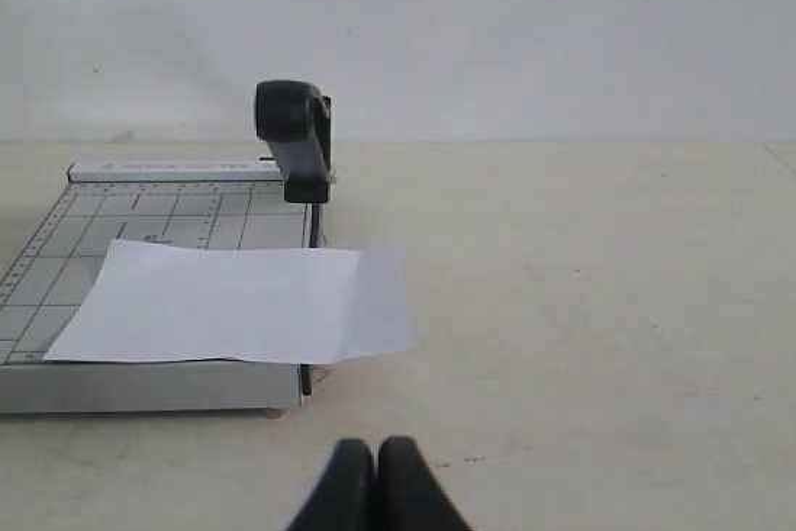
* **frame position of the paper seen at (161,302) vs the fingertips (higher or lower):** Higher.
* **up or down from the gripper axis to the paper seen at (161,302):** Down.
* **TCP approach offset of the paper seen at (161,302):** 11 in.
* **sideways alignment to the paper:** 5 in left.
